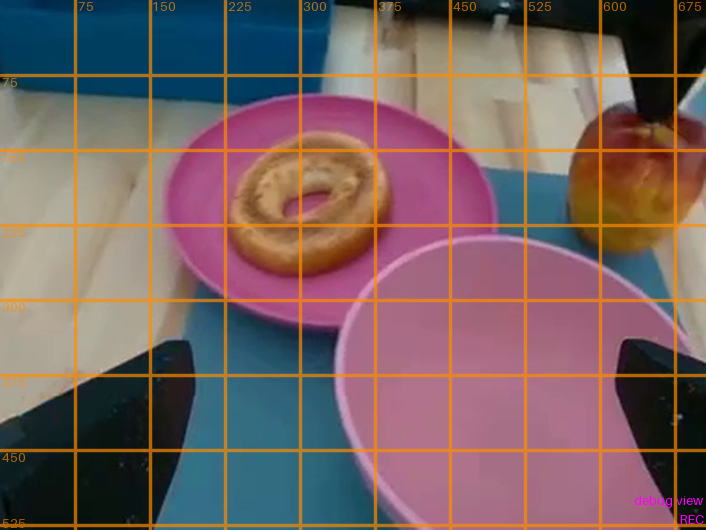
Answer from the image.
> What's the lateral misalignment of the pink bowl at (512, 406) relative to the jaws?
Close to 6.2 centimeters to the right.
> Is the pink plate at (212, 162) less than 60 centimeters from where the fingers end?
Yes.
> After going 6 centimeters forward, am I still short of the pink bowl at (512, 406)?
Yes.
